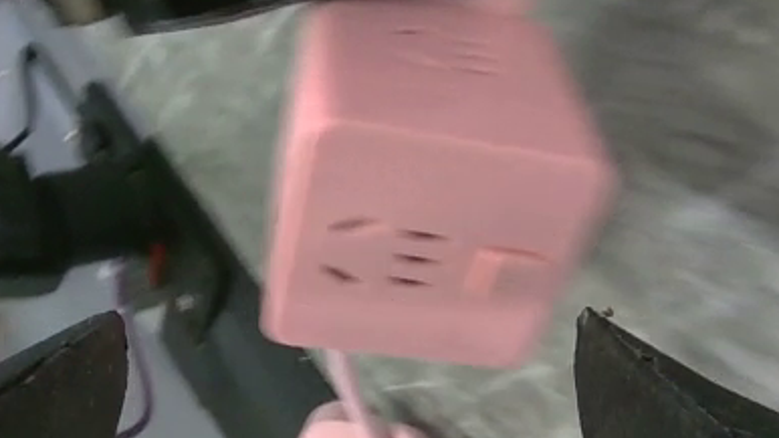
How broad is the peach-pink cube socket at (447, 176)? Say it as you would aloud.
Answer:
six centimetres
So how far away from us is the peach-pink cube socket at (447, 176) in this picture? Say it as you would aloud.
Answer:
fifteen centimetres
